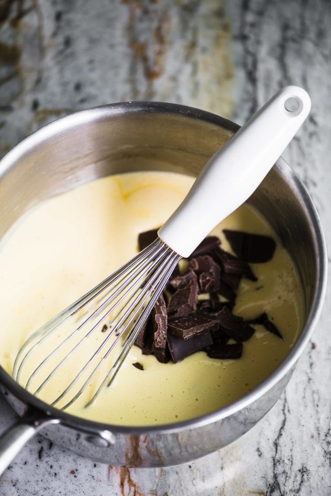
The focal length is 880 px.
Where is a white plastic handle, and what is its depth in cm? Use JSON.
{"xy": [236, 170], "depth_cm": 49.1}
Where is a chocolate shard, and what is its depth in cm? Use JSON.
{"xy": [159, 330], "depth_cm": 51.8}
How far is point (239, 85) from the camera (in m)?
0.680
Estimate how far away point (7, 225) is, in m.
0.574
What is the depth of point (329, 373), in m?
0.550
